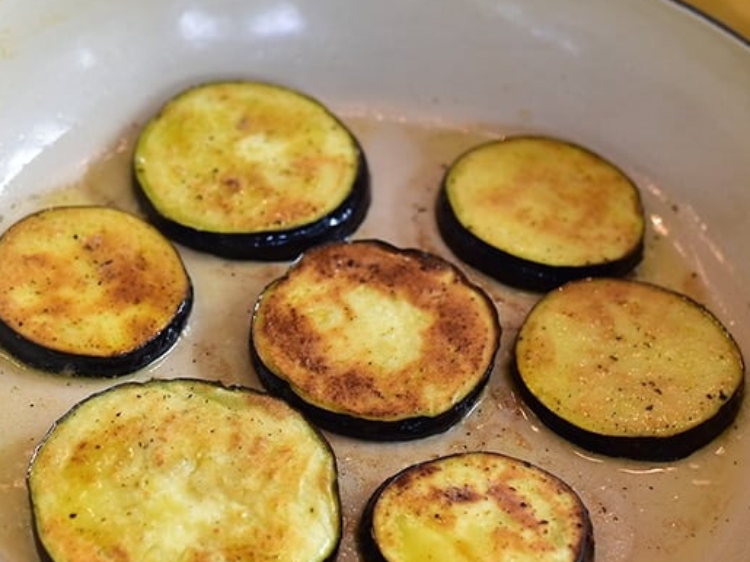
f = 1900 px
How far does the camera sit from the eggplant slice located at (185, 507)? (in centimetres) Roughly is fine. Return JSON. Answer: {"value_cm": 51}
